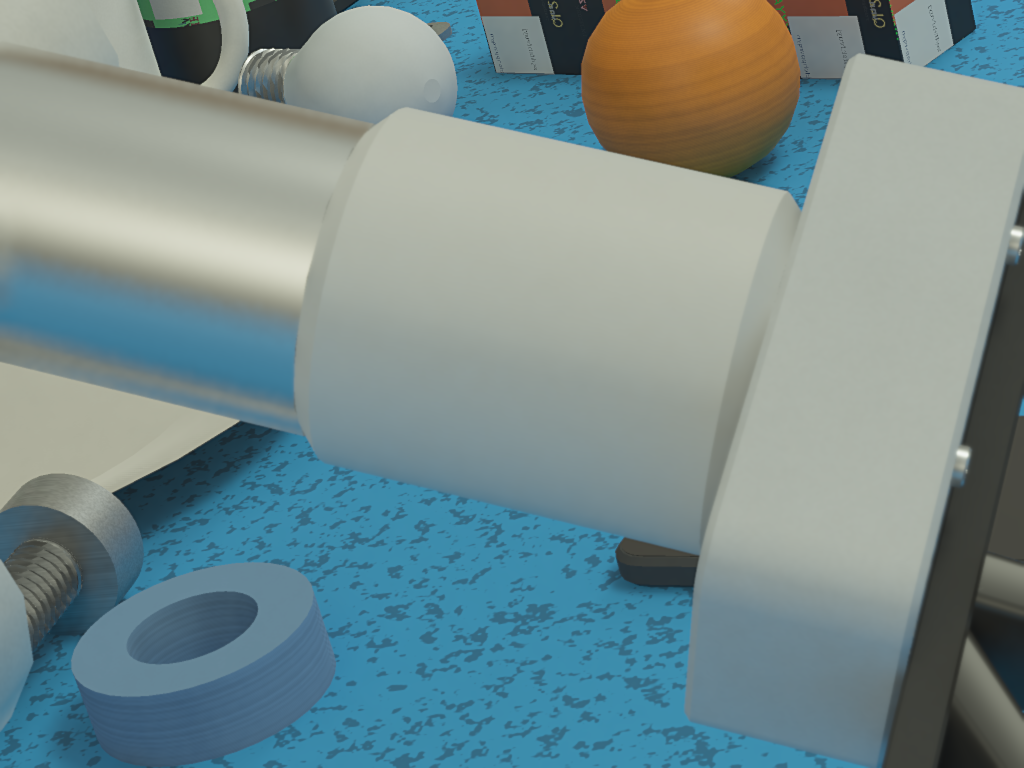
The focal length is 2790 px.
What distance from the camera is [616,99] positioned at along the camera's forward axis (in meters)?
0.85

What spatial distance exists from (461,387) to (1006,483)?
0.32 metres

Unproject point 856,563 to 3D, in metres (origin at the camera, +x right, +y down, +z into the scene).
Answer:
(0.039, 0.020, 0.316)

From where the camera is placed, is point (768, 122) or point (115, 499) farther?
point (768, 122)

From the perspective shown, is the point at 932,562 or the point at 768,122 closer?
the point at 932,562

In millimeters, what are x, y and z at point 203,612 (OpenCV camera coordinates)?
(-74, 55, 667)

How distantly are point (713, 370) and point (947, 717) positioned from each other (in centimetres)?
4.9

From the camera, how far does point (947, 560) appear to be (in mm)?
330

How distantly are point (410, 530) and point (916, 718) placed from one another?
400 mm

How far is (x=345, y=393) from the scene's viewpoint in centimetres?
34.5

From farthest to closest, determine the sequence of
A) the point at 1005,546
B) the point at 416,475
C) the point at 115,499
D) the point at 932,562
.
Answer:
the point at 115,499 → the point at 1005,546 → the point at 416,475 → the point at 932,562

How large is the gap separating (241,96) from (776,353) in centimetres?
8.1

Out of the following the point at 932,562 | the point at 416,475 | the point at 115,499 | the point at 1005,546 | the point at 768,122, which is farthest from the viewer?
the point at 768,122

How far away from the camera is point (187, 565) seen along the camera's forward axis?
28.60 inches

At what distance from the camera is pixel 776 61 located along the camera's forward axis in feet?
2.80

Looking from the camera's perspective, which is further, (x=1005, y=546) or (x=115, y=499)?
(x=115, y=499)

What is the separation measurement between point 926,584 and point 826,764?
24.2 cm

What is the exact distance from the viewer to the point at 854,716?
1.092 feet

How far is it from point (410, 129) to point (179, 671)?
303 mm

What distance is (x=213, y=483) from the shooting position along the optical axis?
77.0 cm

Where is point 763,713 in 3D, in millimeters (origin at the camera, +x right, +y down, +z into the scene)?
(31, 40, 339)

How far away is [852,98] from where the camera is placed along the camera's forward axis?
0.35m

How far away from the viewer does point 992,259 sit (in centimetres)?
33.9
